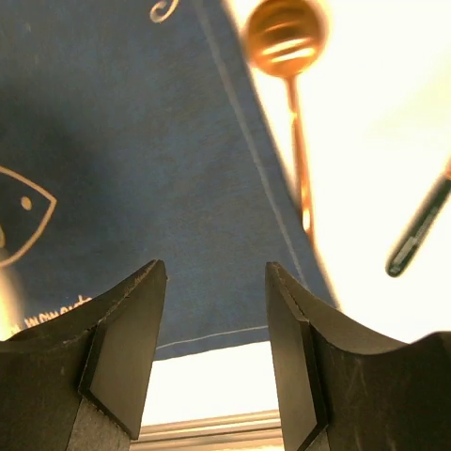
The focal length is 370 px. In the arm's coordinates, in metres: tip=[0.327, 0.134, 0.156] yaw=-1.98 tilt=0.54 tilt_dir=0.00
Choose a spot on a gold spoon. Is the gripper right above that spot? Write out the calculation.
Gold spoon: pixel (286, 32)
Where the gripper would land: (266, 180)
Error right in the image: about 0.011 m
Error up in the image: about 0.097 m
Image right, in the arm's axes = (cos(yaw), sin(yaw)) = (cos(-1.98), sin(-1.98)) = (-0.398, -0.917)
Image up, in the arm's axes = (-sin(yaw), cos(yaw)) = (0.917, -0.398)
Move = error right * image right + error up * image up = 0.011 * (-0.398, -0.917) + 0.097 * (0.917, -0.398) = (0.085, -0.049) m
New position = tip + move = (0.327, 0.134) + (0.085, -0.049) = (0.412, 0.085) m
Distance to move = sqrt(0.085^2 + (-0.049)^2) = 0.098 m
Lined up (within 0.02 m)? 0.098 >= 0.02, so no
